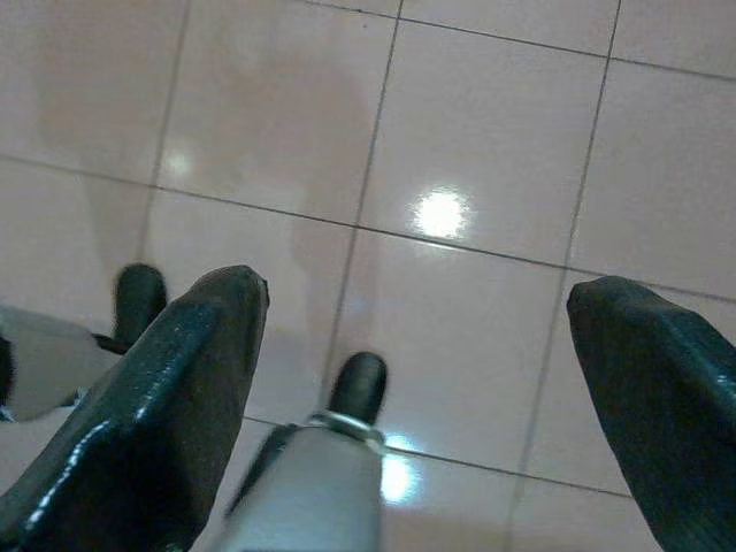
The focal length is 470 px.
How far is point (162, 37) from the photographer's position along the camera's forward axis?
65.2 centimetres

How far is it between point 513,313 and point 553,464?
0.701 feet

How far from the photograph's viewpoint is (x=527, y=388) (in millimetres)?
645

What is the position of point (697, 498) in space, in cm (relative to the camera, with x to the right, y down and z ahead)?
(4.3, 3.0, 6.2)

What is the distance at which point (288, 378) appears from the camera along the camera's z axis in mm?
649

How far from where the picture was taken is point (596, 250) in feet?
2.128

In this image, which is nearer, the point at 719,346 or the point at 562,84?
the point at 719,346

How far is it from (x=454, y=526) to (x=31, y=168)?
0.767m

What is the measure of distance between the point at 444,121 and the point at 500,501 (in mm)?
530

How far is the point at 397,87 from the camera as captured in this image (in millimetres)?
651

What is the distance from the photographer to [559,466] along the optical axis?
2.109 feet

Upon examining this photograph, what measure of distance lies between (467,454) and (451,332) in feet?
0.555

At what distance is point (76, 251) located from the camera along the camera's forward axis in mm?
651

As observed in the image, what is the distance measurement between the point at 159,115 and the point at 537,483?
0.729 m

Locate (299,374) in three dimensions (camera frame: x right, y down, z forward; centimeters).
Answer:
(-9.7, 14.5, 64.9)

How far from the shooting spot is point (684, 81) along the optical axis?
0.654 m

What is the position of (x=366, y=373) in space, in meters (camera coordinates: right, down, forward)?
(-0.004, 0.137, 0.620)

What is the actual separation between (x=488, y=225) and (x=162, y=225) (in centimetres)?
45.1

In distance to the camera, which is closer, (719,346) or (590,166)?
(719,346)

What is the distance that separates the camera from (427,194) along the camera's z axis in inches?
25.57
